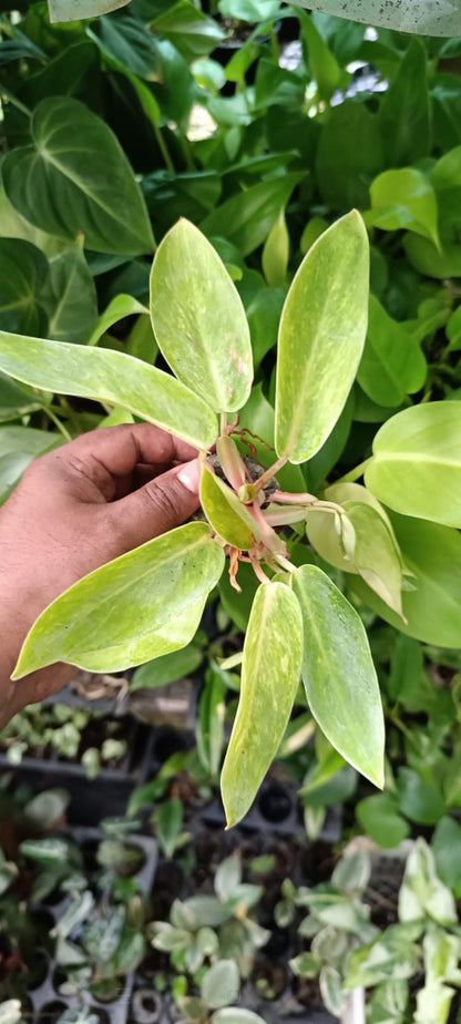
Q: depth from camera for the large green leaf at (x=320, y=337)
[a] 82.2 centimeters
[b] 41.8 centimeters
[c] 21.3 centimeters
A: b
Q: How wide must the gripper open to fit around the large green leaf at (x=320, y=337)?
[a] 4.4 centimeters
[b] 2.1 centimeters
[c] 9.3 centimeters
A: a
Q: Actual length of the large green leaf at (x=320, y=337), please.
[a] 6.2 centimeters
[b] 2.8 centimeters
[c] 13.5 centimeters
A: c
